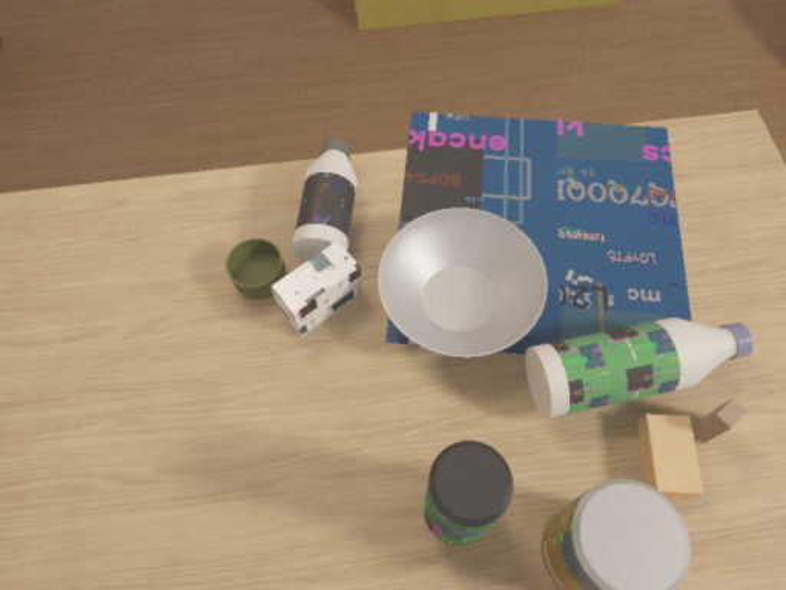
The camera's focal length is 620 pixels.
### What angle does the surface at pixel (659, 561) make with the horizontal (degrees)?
0 degrees

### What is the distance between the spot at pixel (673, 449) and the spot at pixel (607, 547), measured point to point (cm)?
14.8 centimeters

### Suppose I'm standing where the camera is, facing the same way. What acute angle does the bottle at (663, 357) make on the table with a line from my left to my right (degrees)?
12 degrees

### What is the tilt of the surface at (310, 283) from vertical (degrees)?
90 degrees

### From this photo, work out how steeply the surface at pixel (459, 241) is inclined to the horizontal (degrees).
41 degrees

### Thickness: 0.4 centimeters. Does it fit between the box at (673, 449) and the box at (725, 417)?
Yes

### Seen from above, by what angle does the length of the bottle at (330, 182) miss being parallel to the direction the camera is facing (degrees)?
8 degrees

